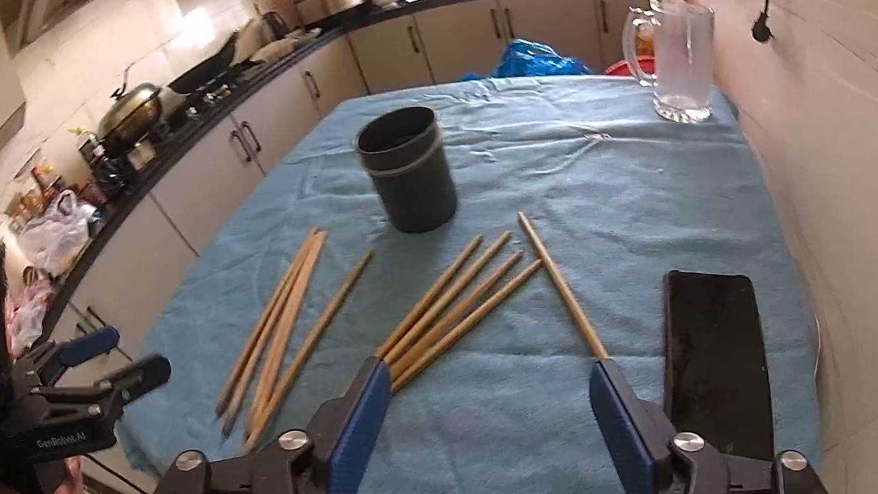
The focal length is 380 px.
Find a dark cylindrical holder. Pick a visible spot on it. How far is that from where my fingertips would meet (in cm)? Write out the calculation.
Where the fingertips would meet: pixel (492, 369), depth ≈ 12.9 cm
Dark cylindrical holder: pixel (400, 149), depth ≈ 30.3 cm
Ahead = object depth - fingertip depth = 30.3 - 12.9 = 17.4 cm
Right of the fingertips ≈ -7.5 cm
Down from the fingertips ≈ -13.2 cm
Total distance = √(ahead² + right² + down²) = √(17.4² + (-7.5)² + (-13.2)²) = 23.1 cm
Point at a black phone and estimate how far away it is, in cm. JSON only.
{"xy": [715, 394], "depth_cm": 20.3}
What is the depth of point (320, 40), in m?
1.306
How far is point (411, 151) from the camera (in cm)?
30.9
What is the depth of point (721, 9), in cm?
65.6
